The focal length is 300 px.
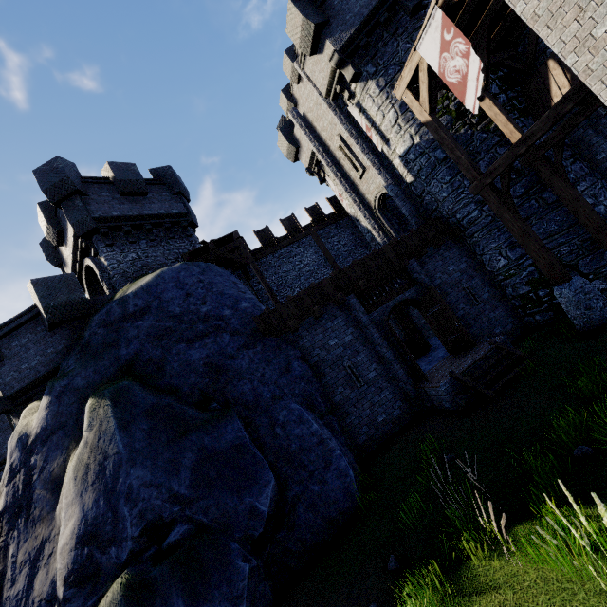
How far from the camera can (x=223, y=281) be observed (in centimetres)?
1195

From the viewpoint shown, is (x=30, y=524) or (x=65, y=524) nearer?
(x=65, y=524)

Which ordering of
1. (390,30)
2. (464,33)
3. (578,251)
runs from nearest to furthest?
(464,33), (578,251), (390,30)

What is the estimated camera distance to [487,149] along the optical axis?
1161cm

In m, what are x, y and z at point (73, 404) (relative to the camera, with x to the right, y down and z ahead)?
(-6.63, 2.91, 8.75)

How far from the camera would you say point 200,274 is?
11773 mm

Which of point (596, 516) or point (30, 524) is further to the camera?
point (30, 524)

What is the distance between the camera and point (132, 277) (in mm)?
13984

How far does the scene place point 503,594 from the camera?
3576 millimetres

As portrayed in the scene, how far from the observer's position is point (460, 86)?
8.50 m

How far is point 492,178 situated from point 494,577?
31.3 feet

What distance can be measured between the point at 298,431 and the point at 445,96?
44.6 feet

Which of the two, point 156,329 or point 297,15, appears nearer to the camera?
point 156,329

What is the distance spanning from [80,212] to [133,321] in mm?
6791

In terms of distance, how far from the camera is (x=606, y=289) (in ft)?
34.4

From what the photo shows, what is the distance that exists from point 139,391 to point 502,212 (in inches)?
464

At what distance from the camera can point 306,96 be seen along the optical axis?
56.8 ft

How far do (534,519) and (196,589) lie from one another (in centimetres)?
556

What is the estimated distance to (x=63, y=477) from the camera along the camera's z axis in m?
7.59

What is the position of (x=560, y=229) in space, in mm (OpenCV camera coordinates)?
(9199, -2636, 10883)

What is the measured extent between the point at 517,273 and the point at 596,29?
7987 mm

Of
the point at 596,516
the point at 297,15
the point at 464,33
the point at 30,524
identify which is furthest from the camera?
the point at 297,15

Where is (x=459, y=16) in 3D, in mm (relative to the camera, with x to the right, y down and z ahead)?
(4651, -8552, 9047)
